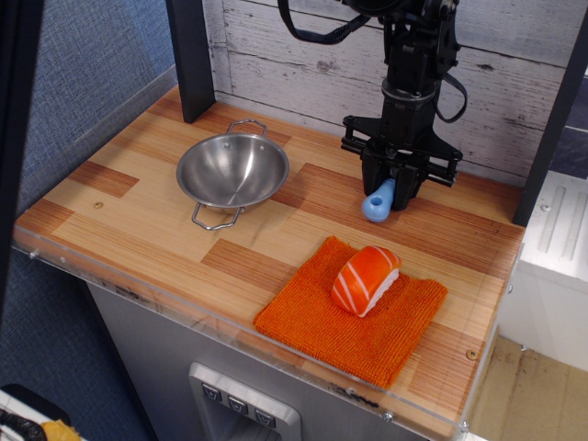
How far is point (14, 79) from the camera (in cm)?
14.7
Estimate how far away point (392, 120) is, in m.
0.435
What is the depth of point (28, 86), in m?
0.151
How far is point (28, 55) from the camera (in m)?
0.148
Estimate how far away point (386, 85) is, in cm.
42.3
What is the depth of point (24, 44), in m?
0.145
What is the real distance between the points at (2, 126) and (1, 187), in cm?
1.8
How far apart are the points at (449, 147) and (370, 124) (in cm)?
6.8
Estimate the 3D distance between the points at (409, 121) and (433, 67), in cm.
4.4
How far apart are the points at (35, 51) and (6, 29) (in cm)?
1.0
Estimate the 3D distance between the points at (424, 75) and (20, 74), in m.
0.309
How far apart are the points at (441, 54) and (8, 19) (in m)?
0.311
